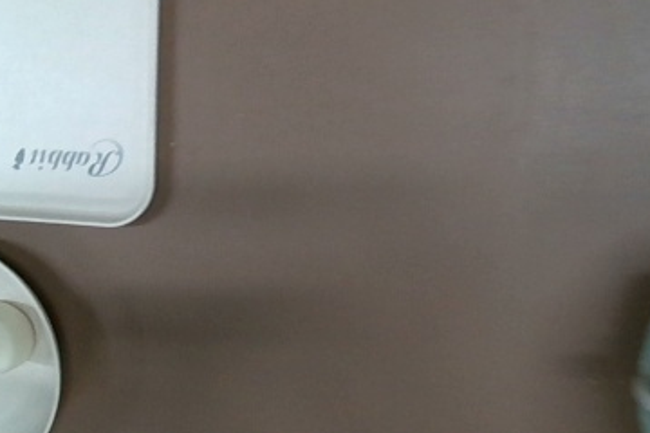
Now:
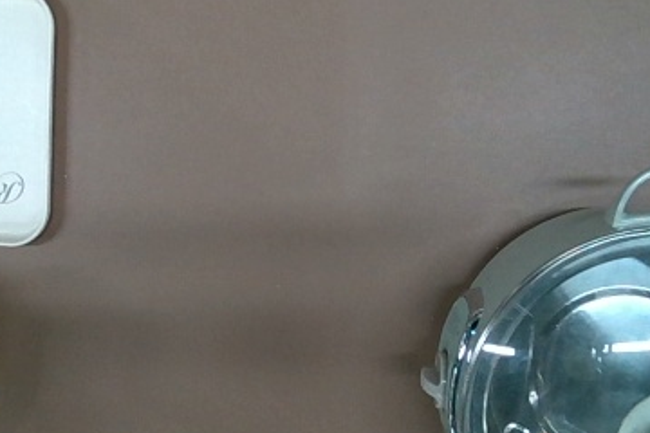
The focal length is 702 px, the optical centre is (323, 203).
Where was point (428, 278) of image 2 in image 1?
[616, 266]
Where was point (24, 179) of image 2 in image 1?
[122, 148]
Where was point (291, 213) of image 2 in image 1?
[449, 189]
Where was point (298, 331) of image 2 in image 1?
[455, 327]
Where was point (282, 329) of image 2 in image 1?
[435, 324]
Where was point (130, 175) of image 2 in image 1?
[253, 143]
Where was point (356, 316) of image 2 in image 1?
[526, 310]
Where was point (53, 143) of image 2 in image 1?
[158, 105]
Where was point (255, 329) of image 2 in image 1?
[402, 324]
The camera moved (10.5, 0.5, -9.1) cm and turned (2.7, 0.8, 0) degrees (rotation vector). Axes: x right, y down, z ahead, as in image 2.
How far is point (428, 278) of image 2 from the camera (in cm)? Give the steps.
In image 1: (616, 266)
Lens distortion: small
Without the rotation = (616, 266) rotated by (-2.7, -0.8, 0) degrees = (606, 299)
Disparity in x = 606 - 428 = 178 px
Pixels from centre = 606 - 323 = 283 px
Depth = (focal length * move right - pixels from centre * move ahead) / disparity = (702 * 10.5 - 283 * (-9.1)) / 178 = (7371 - (-2575.3)) / 178 = 9946.3 / 178 = 55.9 cm
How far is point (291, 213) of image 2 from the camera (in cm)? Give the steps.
In image 1: (449, 189)
Lens distortion: small
Without the rotation = (449, 189) rotated by (-2.7, -0.8, 0) degrees = (439, 222)
Disparity in x = 439 - 291 = 148 px
Pixels from centre = 439 - 323 = 116 px
Depth = (focal length * move right - pixels from centre * move ahead) / disparity = (702 * 10.5 - 116 * (-9.1)) / 148 = (7371 - (-1055.6)) / 148 = 8426.6 / 148 = 56.9 cm
